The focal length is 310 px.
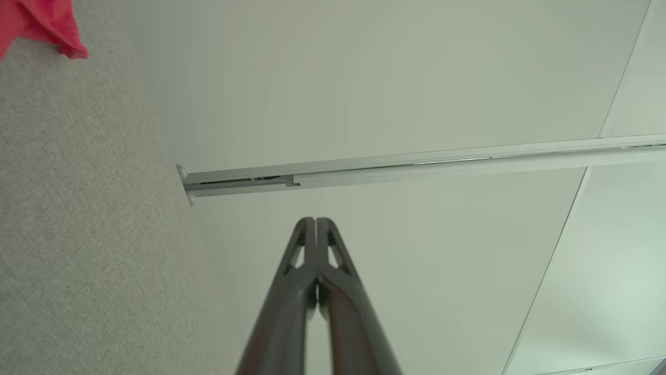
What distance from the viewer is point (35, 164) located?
167 millimetres

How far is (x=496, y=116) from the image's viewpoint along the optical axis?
0.740m

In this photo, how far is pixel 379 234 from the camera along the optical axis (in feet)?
2.849

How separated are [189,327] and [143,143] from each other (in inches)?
8.26

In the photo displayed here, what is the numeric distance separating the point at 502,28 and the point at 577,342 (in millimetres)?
1348

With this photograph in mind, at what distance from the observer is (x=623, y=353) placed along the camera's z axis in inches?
53.85

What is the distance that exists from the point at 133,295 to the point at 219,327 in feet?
0.827

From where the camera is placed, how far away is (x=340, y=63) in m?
0.644

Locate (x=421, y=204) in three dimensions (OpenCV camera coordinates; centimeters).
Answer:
(23.4, 4.4, 83.6)

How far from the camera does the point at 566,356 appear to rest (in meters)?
1.304

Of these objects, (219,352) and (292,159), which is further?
(292,159)

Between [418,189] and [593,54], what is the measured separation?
1.554ft

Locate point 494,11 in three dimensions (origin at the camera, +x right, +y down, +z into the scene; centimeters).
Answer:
(31.8, -34.7, 62.8)

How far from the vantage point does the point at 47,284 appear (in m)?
0.163

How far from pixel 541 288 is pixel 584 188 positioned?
39.3 centimetres

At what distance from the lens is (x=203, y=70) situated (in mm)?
618

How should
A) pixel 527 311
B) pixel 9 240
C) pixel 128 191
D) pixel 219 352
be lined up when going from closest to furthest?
pixel 9 240, pixel 128 191, pixel 219 352, pixel 527 311

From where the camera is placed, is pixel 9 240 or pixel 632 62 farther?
pixel 632 62

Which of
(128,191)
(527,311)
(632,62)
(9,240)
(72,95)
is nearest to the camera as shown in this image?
(9,240)

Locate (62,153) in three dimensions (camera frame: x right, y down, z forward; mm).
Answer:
(-172, -22, 189)

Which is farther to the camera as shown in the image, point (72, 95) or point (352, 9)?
point (352, 9)

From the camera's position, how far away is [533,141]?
78.1 centimetres

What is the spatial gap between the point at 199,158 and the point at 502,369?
4.757 ft
